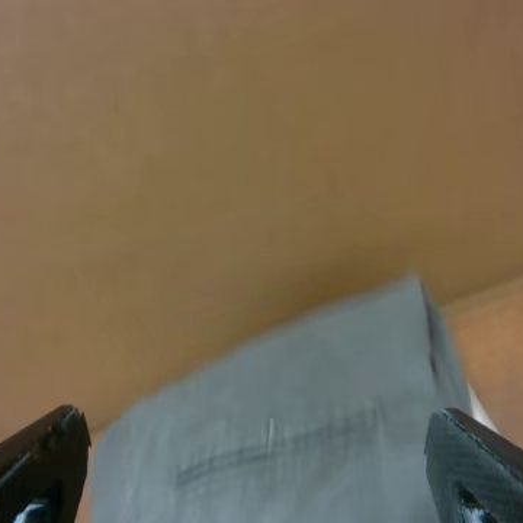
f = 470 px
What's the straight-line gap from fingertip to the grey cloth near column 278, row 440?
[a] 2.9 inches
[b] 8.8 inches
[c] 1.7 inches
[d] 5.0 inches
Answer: [b]
